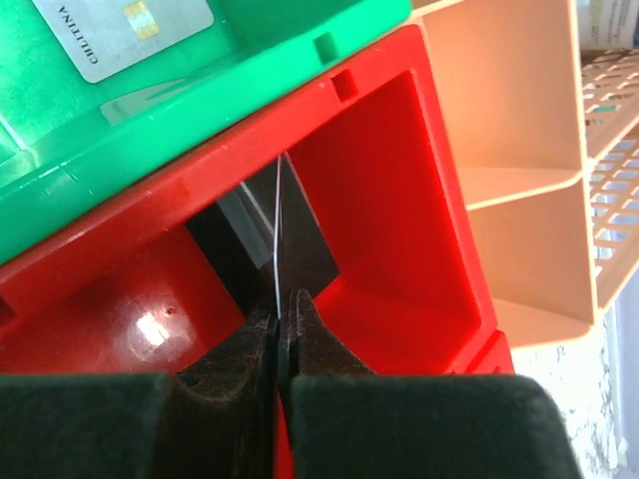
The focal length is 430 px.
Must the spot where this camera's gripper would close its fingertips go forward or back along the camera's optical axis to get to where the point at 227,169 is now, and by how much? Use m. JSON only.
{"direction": "back", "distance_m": 0.062}

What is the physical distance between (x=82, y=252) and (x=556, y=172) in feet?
0.61

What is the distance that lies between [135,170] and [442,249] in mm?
109

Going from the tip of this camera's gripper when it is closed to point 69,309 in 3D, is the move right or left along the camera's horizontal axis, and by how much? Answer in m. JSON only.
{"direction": "left", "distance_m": 0.072}

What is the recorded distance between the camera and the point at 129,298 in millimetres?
152

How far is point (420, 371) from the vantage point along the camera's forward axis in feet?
0.52

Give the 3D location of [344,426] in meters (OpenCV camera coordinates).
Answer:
(0.002, 0.013, 0.031)

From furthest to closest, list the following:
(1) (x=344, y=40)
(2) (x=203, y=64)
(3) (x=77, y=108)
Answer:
1. (2) (x=203, y=64)
2. (3) (x=77, y=108)
3. (1) (x=344, y=40)

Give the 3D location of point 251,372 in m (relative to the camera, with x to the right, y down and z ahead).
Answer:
(-0.012, 0.024, 0.077)

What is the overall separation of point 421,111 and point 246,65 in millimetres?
58

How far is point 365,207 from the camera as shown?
167 millimetres

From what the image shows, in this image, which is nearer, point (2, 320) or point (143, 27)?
point (2, 320)

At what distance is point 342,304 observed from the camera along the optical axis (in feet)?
0.67

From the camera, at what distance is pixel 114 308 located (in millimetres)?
150

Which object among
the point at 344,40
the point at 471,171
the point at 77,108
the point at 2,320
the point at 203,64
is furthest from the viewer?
the point at 471,171

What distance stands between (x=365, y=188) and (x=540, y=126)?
0.274 feet

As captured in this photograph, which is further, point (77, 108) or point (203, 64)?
point (203, 64)

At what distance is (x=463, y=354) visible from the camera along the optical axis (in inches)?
6.28

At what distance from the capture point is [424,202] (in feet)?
0.48

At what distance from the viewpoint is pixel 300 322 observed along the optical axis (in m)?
0.11

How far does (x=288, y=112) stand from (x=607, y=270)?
0.745 ft

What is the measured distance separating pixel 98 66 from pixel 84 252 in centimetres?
9.0

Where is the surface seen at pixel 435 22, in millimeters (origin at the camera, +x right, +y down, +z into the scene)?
(50, -94, 189)

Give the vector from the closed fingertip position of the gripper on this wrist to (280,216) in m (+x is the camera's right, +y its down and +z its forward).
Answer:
(-0.006, -0.029, 0.038)

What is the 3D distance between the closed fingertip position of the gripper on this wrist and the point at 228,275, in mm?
38

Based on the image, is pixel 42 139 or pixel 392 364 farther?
pixel 392 364

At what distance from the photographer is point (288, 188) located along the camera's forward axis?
18.6 centimetres
